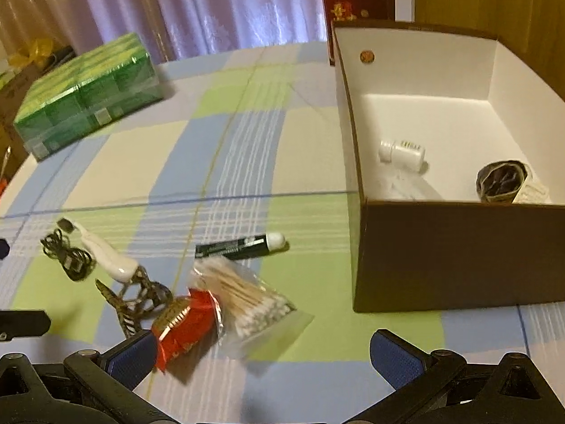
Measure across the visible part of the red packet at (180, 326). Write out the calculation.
Actual size: about 3.7 cm
Endpoints: (167, 305), (194, 347)
Apparent size = sqrt((194 - 167)^2 + (347 - 305)^2) = 50 px
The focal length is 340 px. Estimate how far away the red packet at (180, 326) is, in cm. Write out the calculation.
Depth = focal length * actual size / apparent size = 340 * 3.7 / 50 = 25.2 cm
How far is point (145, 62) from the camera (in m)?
0.461
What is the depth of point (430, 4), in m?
0.474
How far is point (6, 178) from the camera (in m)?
0.954
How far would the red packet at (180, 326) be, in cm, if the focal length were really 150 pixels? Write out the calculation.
Depth = focal length * actual size / apparent size = 150 * 3.7 / 50 = 11.1 cm
